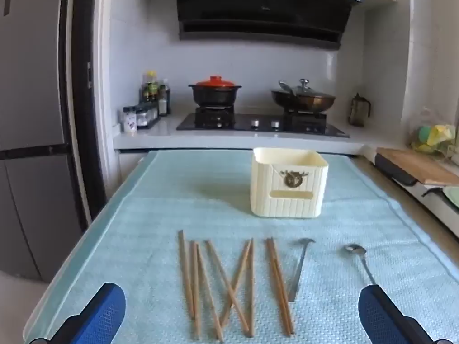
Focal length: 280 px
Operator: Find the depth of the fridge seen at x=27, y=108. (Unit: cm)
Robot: roughly 87.3 centimeters
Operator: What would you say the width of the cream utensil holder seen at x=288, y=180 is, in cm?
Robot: roughly 16.3 centimeters
